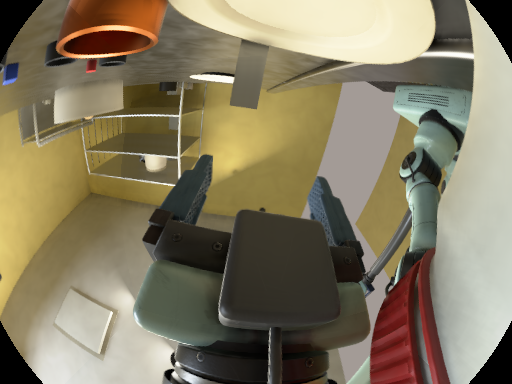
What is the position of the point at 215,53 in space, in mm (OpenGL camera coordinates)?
(-94, 320, -301)

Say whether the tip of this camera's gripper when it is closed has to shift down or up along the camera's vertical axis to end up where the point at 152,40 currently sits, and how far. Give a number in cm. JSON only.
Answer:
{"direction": "up", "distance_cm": 11.5}

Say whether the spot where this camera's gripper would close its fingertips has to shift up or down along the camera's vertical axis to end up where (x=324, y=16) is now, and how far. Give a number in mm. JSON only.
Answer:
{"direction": "up", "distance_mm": 145}

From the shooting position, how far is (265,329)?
4.0 cm

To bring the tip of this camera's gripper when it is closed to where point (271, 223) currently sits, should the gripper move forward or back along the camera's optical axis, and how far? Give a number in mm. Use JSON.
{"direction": "back", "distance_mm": 104}

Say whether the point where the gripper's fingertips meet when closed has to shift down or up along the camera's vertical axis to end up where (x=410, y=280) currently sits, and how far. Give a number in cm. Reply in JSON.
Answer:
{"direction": "down", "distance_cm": 3.8}

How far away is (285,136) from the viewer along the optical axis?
240.1cm

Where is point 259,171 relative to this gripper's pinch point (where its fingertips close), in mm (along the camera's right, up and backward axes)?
(48, 305, -2512)

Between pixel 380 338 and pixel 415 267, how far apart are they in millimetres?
25

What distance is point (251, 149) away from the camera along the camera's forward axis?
2484mm

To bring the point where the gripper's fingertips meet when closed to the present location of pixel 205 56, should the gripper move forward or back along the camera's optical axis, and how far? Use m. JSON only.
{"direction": "forward", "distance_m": 0.173}

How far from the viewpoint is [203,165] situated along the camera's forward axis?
0.428 ft

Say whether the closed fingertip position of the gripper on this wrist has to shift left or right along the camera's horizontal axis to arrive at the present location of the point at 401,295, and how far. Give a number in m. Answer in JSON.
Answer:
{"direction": "right", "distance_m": 0.031}

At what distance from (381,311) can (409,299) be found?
12 millimetres

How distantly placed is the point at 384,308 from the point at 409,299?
0.42 inches

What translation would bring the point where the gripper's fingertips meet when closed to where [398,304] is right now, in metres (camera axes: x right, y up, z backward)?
(0.030, -0.043, 0.130)

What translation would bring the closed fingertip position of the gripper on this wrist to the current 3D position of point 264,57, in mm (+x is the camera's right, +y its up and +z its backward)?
(5, 175, -33)

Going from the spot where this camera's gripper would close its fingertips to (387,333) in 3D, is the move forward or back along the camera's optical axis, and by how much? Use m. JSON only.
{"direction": "back", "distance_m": 0.134}

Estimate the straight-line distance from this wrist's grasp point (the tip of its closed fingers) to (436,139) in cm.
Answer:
45.5

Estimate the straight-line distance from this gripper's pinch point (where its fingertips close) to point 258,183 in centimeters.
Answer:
262.1
